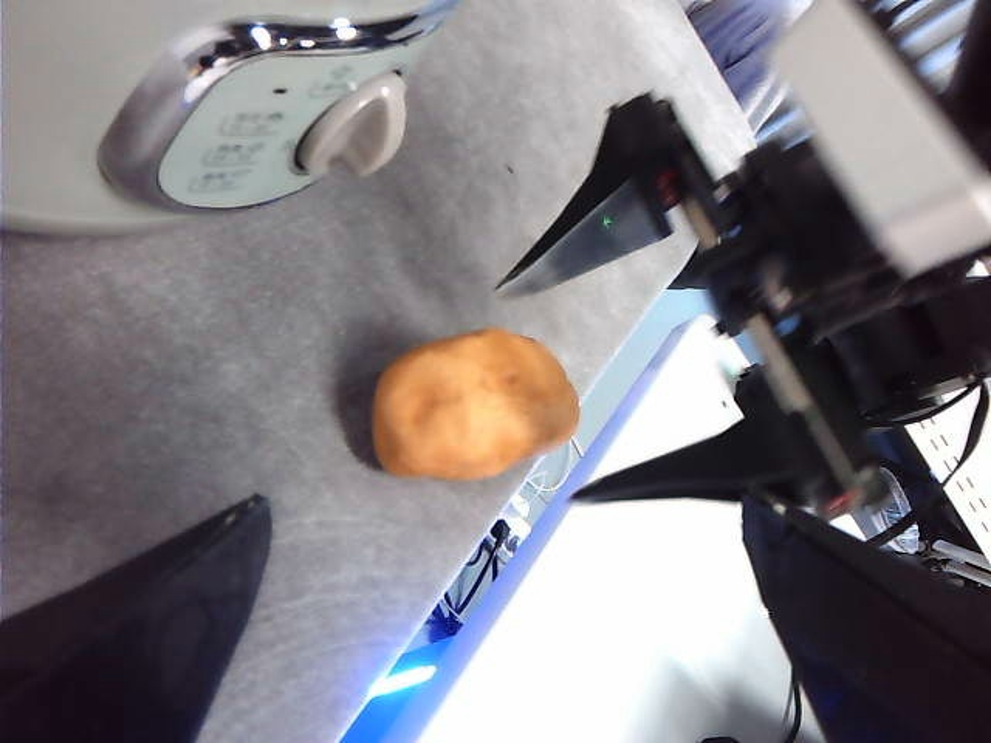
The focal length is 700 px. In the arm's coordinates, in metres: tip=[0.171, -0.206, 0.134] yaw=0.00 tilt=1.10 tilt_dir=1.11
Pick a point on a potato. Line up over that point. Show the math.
Potato: pixel (473, 403)
Where the gripper would land: (227, 633)
Error right in the image ≈ 0.056 m
Error up in the image ≈ 0.082 m
Image right, in the arm's axes = (cos(yaw), sin(yaw)) = (cos(0.00), sin(0.00)) = (1.000, 0.000)
Image up, in the arm's axes = (-sin(yaw), cos(yaw)) = (0.000, 1.000)
Move = error right · image right + error up · image up = 0.056 · (1.000, 0.000) + 0.082 · (0.000, 1.000) = (0.056, 0.082) m
Goal = tip + move = (0.171, -0.206) + (0.056, 0.082) = (0.227, -0.124) m
Distance to move = √(0.056² + 0.082²) = 0.099 m
Lined up before moving (within 0.02 m)? 0.099 ≥ 0.02, so no
